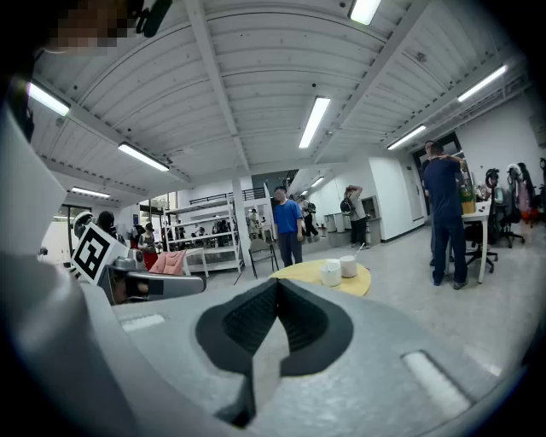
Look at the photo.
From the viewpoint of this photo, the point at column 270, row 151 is 3.38 meters away.
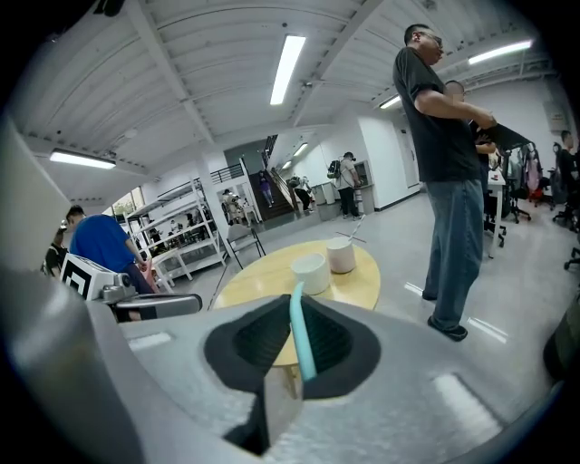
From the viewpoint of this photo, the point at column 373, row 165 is 2.99 meters away.
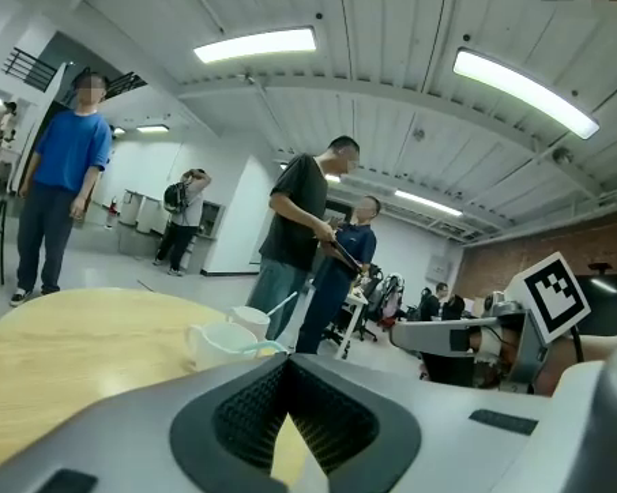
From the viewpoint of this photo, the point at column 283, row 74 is 2.16 meters away.
